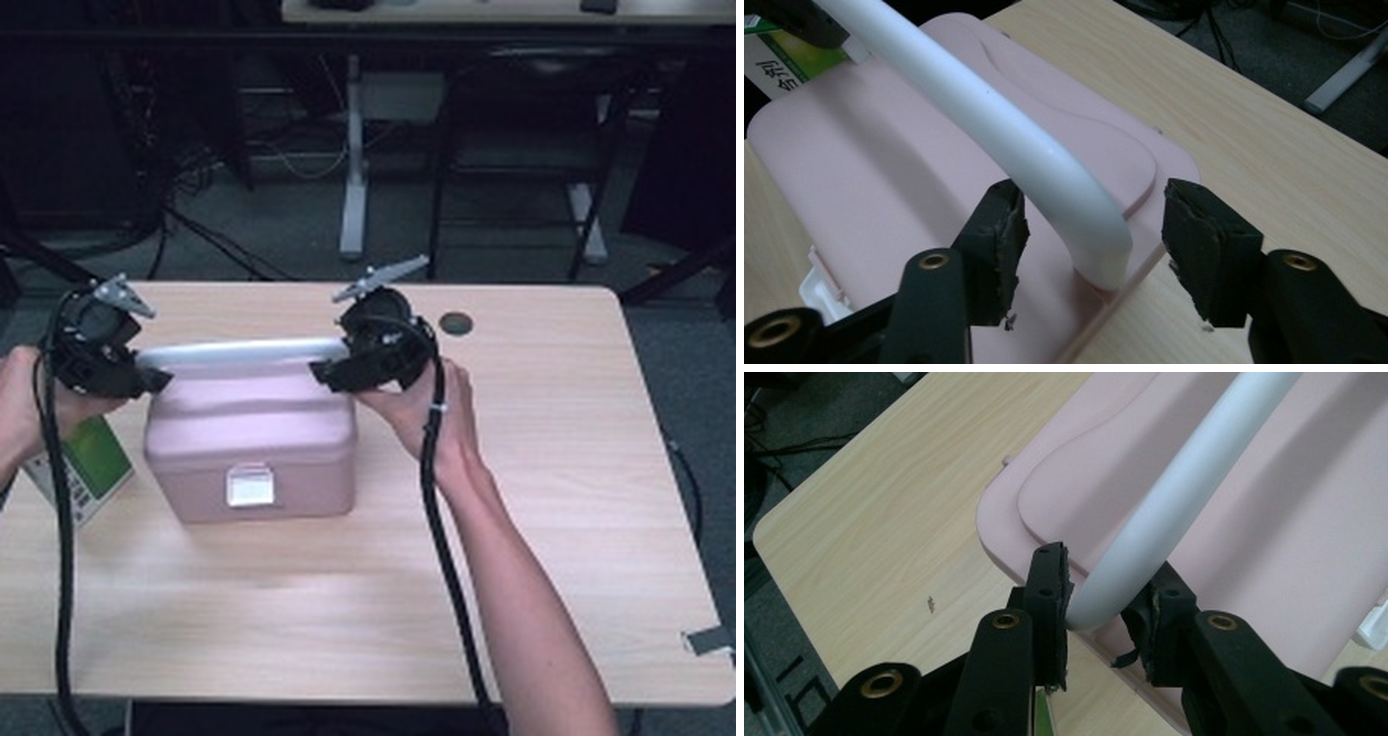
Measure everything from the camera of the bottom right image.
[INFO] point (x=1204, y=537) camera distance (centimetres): 13.5
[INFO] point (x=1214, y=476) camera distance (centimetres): 7.6
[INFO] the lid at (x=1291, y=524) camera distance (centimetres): 13.5
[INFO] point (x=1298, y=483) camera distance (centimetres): 13.9
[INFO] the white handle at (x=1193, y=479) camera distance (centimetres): 7.5
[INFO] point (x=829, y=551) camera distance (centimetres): 33.8
